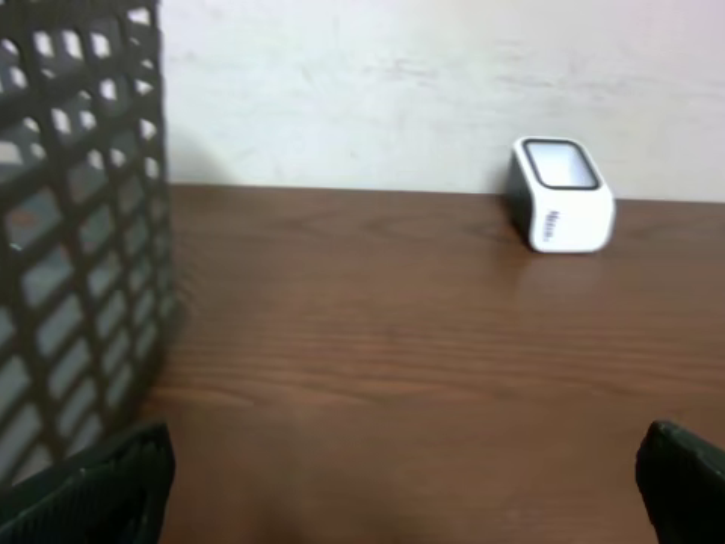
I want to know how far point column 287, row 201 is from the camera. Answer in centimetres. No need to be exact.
58 centimetres
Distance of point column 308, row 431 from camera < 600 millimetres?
Yes
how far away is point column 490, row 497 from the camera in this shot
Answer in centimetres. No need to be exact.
26 centimetres
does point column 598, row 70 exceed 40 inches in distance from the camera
No
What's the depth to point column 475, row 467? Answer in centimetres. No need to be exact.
28 centimetres
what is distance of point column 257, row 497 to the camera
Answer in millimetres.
264 millimetres
